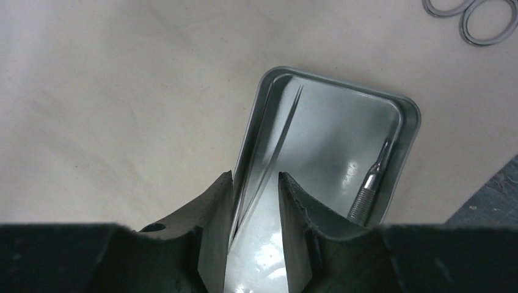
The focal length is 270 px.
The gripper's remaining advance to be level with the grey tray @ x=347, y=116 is 3.9 centimeters.
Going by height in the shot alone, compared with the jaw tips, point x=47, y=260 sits lower.
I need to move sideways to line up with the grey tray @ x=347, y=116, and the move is 5.9 centimeters right.
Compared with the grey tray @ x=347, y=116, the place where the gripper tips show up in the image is lower.
